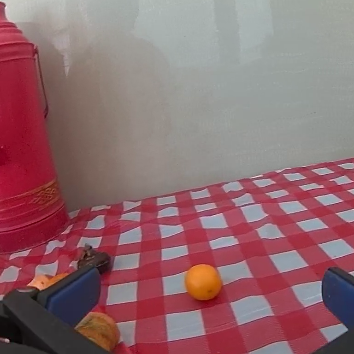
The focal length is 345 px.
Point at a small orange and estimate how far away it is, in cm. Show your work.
Pixel: (203, 281)
Endpoints: (183, 282), (222, 282)
Size in pixels = 222 − 183 = 39 px
True size ≈ 3.3 cm
Depth = focal length × true size ÷ size in pixels = 345 × 3.3 ÷ 39 = 29.2 cm
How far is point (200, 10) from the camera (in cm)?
52.8
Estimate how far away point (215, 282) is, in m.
0.28
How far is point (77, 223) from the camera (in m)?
0.49
